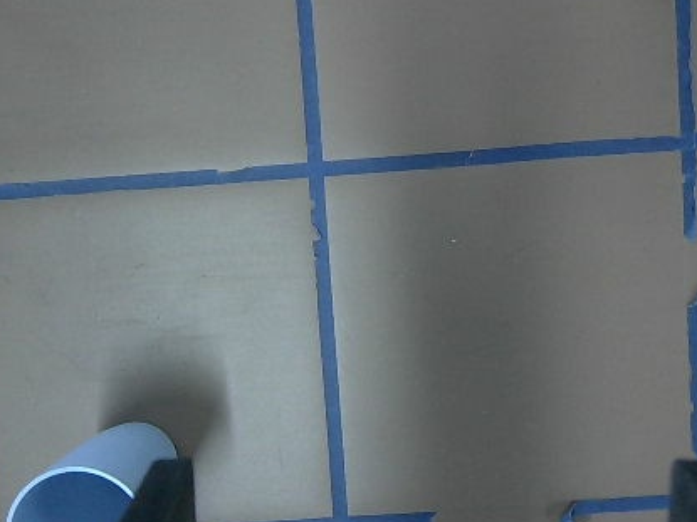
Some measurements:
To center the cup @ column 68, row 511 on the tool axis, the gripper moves 19.3 centimetres left and 16.4 centimetres down.
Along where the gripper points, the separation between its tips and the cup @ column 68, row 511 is 29.5 centimetres.
